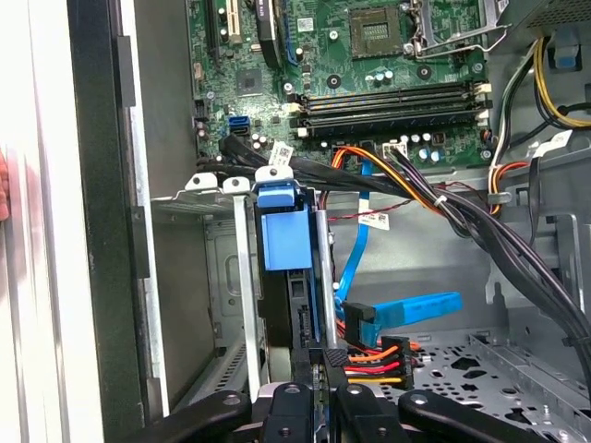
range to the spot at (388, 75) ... 11.8 inches
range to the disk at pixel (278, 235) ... 6.6 inches
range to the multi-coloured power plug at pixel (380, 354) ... 6.8 inches
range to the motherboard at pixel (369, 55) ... 11.9 inches
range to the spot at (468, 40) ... 11.5 inches
